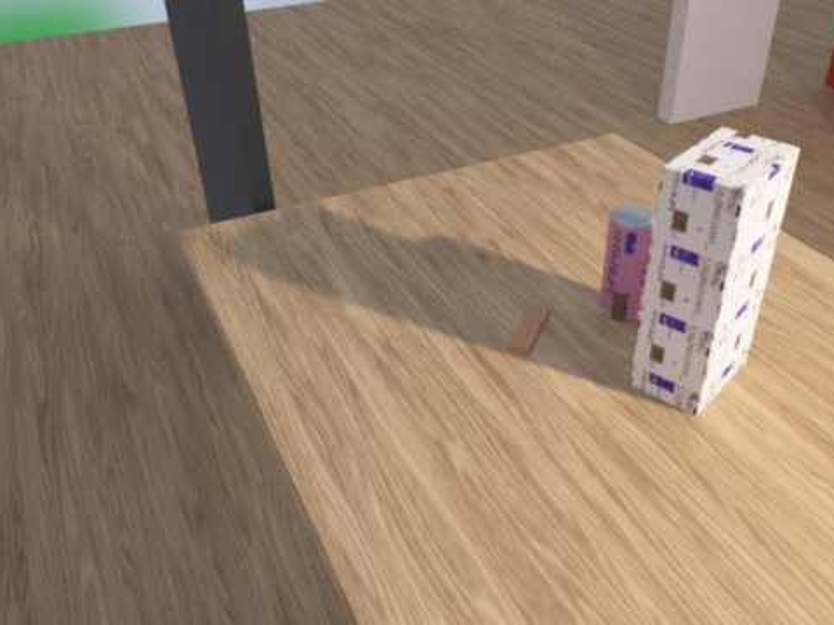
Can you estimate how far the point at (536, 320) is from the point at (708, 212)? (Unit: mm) 284
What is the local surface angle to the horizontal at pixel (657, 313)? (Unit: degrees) 90
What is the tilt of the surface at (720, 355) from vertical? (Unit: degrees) 0
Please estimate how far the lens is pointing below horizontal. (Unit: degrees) 35
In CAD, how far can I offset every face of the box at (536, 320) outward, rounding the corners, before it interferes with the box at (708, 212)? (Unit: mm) 116
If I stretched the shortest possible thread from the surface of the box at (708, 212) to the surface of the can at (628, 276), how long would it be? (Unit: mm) 54
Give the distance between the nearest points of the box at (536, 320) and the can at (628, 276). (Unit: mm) 61
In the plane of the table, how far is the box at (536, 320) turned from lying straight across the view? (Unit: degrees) 66
